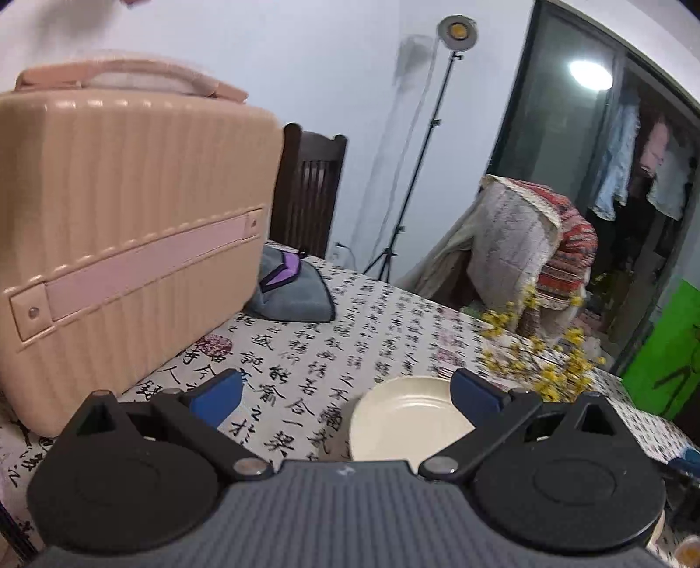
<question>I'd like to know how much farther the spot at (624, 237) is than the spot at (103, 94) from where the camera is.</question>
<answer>approximately 249.7 centimetres</answer>
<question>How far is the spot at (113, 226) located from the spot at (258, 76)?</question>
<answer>approximately 47.1 centimetres</answer>
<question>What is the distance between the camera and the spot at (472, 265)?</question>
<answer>approximately 106.3 centimetres</answer>
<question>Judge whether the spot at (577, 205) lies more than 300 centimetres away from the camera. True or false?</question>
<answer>false</answer>
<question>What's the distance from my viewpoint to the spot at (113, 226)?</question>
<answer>approximately 16.1 centimetres</answer>
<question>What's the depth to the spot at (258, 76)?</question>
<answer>approximately 48.0 centimetres</answer>
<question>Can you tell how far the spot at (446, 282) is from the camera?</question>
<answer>approximately 116.5 centimetres</answer>
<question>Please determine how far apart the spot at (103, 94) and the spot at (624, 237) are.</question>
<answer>approximately 407.4 centimetres</answer>
